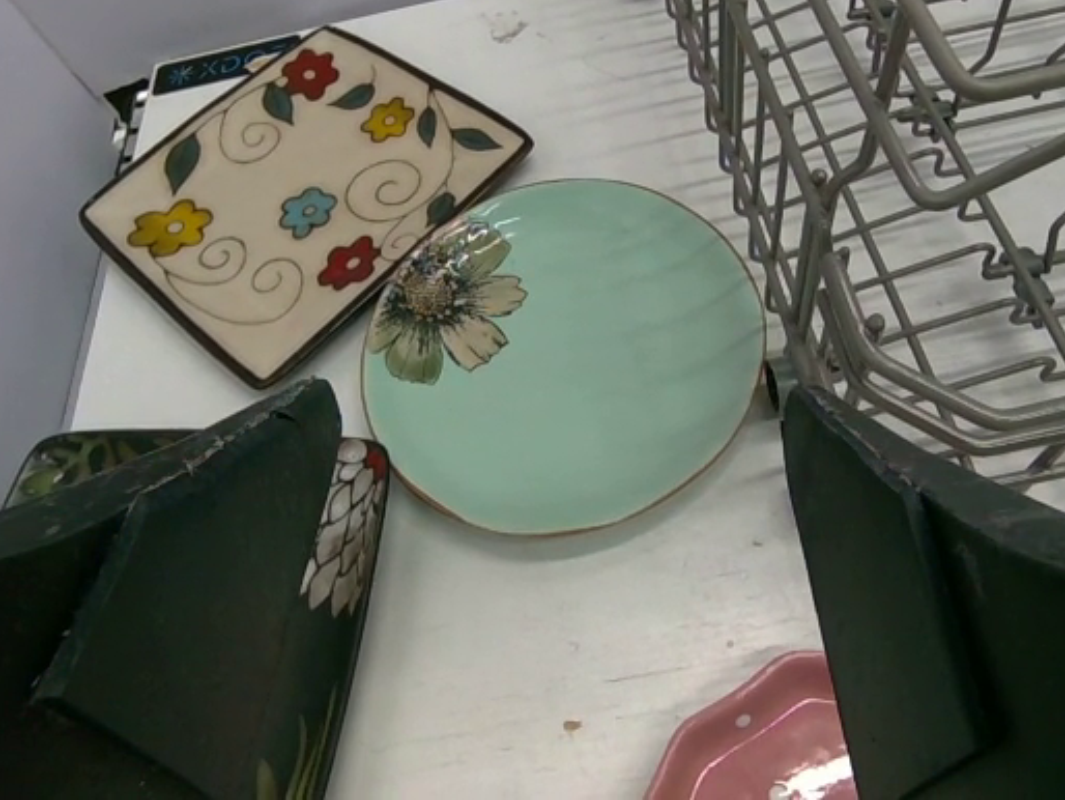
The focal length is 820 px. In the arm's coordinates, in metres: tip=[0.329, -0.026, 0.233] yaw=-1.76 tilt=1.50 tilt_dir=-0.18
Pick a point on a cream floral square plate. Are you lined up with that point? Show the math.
Cream floral square plate: pixel (276, 208)
Where the gripper would land if lowered straight down: (642, 666)
Offset right in the image ≈ -0.214 m
Offset up in the image ≈ 0.261 m
Image right, in the arm's axes = (cos(yaw), sin(yaw)) = (cos(-1.76), sin(-1.76)) = (-0.188, -0.982)
Image up, in the arm's axes = (-sin(yaw), cos(yaw)) = (0.982, -0.188)
Move = offset right × image right + offset up × image up = -0.214 × (-0.188, -0.982) + 0.261 × (0.982, -0.188) = (0.297, 0.161) m
Target = tip + move = (0.329, -0.026) + (0.297, 0.161) = (0.626, 0.135) m
Length of the move = √(0.297² + 0.161²) = 0.338 m
Lined up (within 0.02 m)? 0.338 ≥ 0.02, so no
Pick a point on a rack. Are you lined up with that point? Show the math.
Rack: pixel (970, 38)
Where the gripper would land if lowered straight down: (642, 666)
Offset right in the image ≈ 0.209 m
Offset up in the image ≈ 0.341 m
Image right, in the arm's axes = (cos(yaw), sin(yaw)) = (cos(-1.76), sin(-1.76)) = (-0.188, -0.982)
Image up, in the arm's axes = (-sin(yaw), cos(yaw)) = (0.982, -0.188)
Move = offset right × image right + offset up × image up = 0.209 × (-0.188, -0.982) + 0.341 × (0.982, -0.188) = (0.296, -0.269) m
Target = tip + move = (0.329, -0.026) + (0.296, -0.269) = (0.625, -0.295) m
Length of the move = √(0.296² + (-0.269)²) = 0.400 m
Lined up (within 0.02 m)? 0.400 ≥ 0.02, so no
